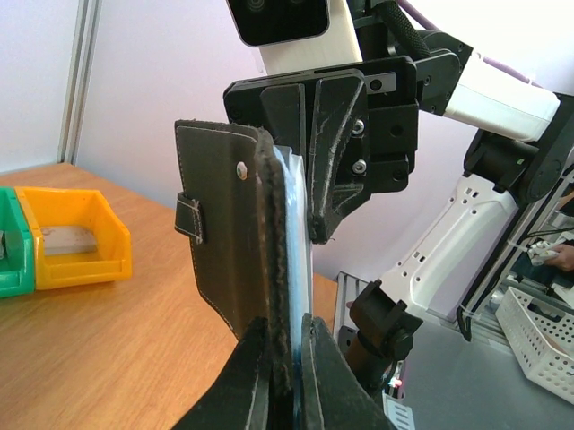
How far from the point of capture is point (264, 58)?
0.601 ft

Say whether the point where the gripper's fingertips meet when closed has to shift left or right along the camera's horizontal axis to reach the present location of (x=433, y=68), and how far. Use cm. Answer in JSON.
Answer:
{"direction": "right", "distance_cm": 10.8}

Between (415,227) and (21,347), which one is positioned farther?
(415,227)

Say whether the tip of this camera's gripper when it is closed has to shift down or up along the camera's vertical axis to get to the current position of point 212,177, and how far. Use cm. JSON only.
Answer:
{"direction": "up", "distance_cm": 4.6}

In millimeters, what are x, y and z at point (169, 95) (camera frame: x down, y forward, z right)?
(-257, 768, -251)

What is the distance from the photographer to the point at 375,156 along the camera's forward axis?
191 millimetres

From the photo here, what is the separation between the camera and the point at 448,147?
2.263 ft

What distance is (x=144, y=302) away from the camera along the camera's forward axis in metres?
0.513

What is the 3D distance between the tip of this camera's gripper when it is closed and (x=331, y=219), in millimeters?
53

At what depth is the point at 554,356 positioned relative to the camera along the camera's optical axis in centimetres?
64.2

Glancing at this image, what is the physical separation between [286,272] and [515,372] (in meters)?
0.832

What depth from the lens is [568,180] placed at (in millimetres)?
646

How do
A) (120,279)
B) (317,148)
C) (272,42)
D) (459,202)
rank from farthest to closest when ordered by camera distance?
(120,279)
(459,202)
(272,42)
(317,148)

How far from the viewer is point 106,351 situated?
418 mm

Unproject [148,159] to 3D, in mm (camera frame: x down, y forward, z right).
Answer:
(-125, 820, -318)

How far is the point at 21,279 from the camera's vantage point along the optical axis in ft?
1.382

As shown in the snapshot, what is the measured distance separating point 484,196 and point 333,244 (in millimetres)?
409

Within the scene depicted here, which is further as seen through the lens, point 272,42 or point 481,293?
point 481,293

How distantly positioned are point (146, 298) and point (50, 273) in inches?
5.14

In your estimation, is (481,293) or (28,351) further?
(481,293)

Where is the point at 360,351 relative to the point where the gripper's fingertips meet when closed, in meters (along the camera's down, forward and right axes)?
(0.163, 0.398, 0.108)

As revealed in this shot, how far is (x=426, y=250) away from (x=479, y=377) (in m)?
0.354

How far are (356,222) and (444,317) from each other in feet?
0.970

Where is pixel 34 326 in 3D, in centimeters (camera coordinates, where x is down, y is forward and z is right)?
(13.6, 41.3, -29.6)

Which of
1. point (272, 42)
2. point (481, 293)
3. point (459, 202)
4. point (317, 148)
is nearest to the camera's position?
point (317, 148)

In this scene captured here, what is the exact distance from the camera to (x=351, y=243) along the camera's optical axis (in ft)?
2.603

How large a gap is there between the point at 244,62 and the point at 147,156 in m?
0.314
